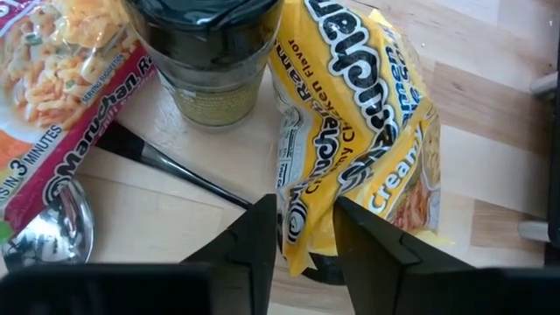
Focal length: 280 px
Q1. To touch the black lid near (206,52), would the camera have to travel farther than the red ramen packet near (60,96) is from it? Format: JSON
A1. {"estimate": "no"}

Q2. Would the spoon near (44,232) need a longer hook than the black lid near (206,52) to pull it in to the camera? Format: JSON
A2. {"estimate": "yes"}

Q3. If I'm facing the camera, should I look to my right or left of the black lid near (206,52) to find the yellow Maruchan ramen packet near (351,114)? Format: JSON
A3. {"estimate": "left"}

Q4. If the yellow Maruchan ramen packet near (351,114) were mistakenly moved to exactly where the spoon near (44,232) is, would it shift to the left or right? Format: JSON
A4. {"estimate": "left"}

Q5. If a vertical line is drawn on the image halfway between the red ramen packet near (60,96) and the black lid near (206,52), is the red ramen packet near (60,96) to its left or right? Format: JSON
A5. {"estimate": "left"}

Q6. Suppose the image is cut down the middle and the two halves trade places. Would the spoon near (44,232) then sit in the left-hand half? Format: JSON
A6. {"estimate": "no"}

